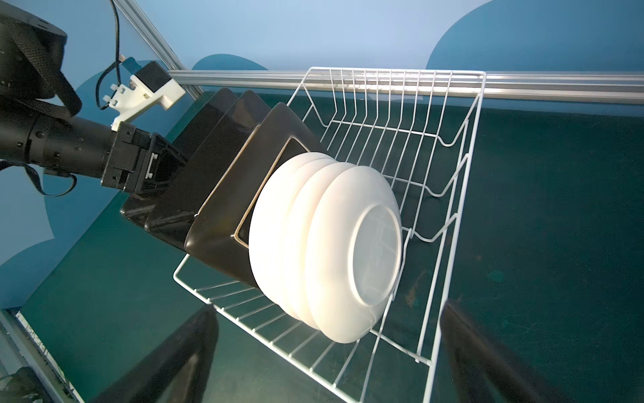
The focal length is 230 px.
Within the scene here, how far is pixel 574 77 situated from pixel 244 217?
516 millimetres

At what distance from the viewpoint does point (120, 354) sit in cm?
40.3

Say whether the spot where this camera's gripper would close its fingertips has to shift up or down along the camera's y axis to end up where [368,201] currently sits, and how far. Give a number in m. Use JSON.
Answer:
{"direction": "up", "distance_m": 0.031}

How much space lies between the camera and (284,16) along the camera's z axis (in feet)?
1.629

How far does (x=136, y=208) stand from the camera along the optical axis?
267 mm

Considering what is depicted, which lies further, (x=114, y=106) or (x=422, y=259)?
(x=422, y=259)

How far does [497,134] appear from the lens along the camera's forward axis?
423 millimetres

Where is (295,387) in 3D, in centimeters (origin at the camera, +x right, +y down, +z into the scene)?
(-3.9, 26.6, 31.4)

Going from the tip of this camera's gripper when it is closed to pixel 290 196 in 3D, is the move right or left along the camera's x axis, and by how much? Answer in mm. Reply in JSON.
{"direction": "left", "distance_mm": 36}

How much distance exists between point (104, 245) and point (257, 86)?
1.760 ft

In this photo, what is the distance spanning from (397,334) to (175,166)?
0.360 m

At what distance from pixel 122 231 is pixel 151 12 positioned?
576mm

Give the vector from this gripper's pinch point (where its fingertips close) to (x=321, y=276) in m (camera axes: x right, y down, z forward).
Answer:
(-0.001, 0.036, 0.128)

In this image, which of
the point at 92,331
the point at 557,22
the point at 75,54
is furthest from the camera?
the point at 75,54

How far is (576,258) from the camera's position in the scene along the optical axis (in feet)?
0.995

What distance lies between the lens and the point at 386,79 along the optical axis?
0.446 meters

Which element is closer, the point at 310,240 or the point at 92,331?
the point at 310,240

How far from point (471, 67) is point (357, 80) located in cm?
21.8

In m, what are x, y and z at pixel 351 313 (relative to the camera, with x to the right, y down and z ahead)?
(0.030, 0.133, 0.246)

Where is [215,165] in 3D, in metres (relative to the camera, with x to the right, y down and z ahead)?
(-0.135, -0.021, 0.281)

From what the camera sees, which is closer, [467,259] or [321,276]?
[321,276]

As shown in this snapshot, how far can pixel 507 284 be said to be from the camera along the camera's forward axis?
0.308 meters

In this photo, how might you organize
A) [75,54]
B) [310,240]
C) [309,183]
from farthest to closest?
[75,54], [309,183], [310,240]

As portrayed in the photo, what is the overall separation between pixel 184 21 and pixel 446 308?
2.712 ft

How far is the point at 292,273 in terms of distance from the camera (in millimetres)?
228

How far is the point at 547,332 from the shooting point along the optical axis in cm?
27.5

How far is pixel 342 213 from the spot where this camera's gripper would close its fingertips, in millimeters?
148
